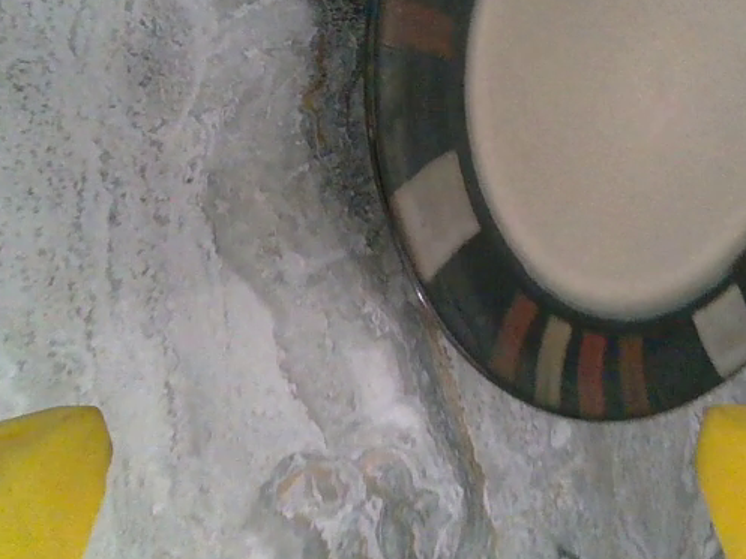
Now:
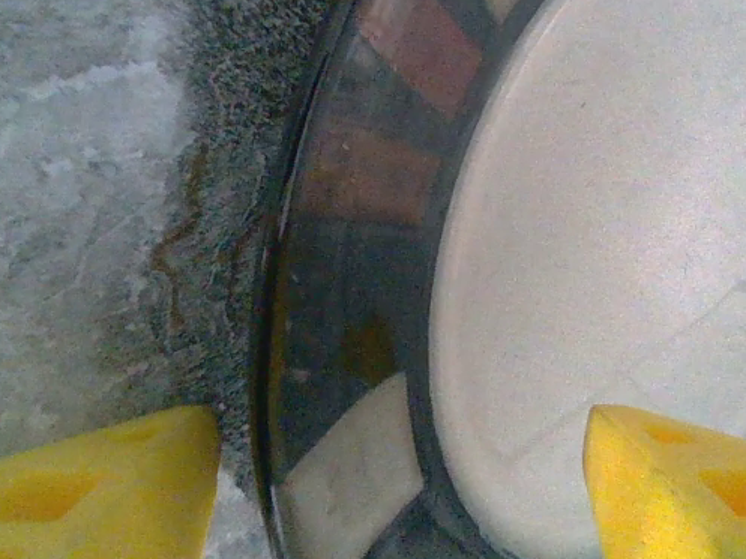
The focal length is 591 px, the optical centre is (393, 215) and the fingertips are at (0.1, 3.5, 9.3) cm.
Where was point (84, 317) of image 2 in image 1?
[274, 137]
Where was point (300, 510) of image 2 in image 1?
[405, 218]
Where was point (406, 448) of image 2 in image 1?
[464, 202]
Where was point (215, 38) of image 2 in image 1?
out of view
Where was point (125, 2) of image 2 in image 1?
out of view
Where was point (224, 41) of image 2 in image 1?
out of view
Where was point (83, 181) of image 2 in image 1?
[264, 59]
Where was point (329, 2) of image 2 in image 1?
out of view
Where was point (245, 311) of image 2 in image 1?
[357, 133]
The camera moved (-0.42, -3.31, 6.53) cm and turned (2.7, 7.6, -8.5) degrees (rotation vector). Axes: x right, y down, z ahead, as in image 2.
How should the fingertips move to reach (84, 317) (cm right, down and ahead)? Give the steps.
Match in image 1: (274, 137)
Lens distortion: small
Without the rotation = (274, 137) rotated by (-2.7, -7.6, 8.5) degrees = (202, 140)
Parallax in y = 140 − 317 = -177 px
Pixels from centre = 140 − 215 = -75 px
Depth = (focal length × move down − pixels from centre × move ahead) / parallax = (591 × (-3.31) − (-75) × 6.53) / (-177) = (-1956.21 − (-489.75)) / (-177) = -1466.46 / (-177) = 8.3 cm
Right of the camera = (x − centre x) × depth / focal length = (84 − 393) × 8.3 / 591 = -4.3 cm
Down from the camera = (y − centre y) × depth / focal length = (317 − 215) × 8.3 / 591 = 1.4 cm
From the fingertips = (right, down, depth) − fingertips = (-4.3, 1.4, 8.3) − (0.1, 3.5, 9.3) = (-4.4, -2.1, -1.0) cm
Would closing now pinch that exact spot? no
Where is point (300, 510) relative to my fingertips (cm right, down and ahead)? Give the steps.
Match in image 1: (405, 218)
Lens distortion: small
Without the rotation = (405, 218) rotated by (-2.7, -7.6, 8.5) degrees = (324, 242)
Parallax in y = 242 − 510 = -268 px
Pixels from centre = 242 − 215 = 27 px
Depth = (focal length × move down − pixels from centre × move ahead) / parallax = (591 × (-3.31) − 27 × 6.53) / (-268) = (-1956.21 − 176.31) / (-268) = -2132.52 / (-268) = 8.0 cm
Right of the camera = (x − centre x) × depth / focal length = (300 − 393) × 8.0 / 591 = -1.3 cm
Down from the camera = (y − centre y) × depth / focal length = (510 − 215) × 8.0 / 591 = 4.0 cm
From the fingertips = (right, down, depth) − fingertips = (-1.3, 4.0, 8.0) − (0.1, 3.5, 9.3) = (-1.4, 0.5, -1.3) cm
Would closing now pinch that exact spot? yes
